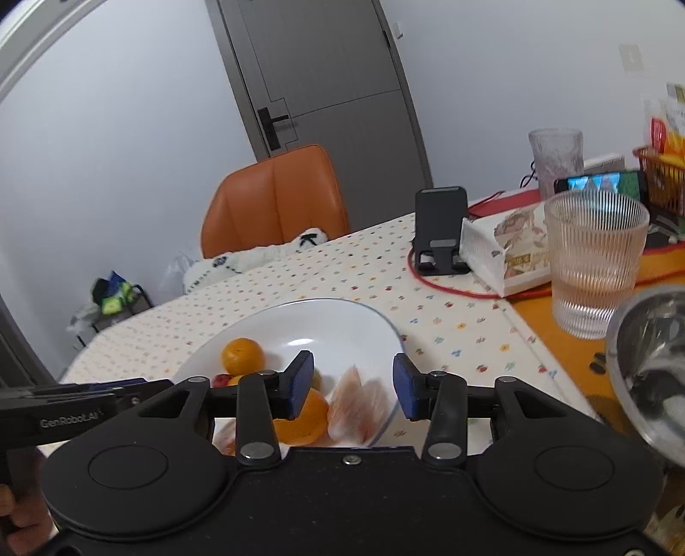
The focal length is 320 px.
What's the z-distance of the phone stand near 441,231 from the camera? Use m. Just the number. 0.357
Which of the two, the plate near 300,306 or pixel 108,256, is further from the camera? pixel 108,256
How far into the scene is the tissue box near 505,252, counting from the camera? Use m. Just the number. 0.243
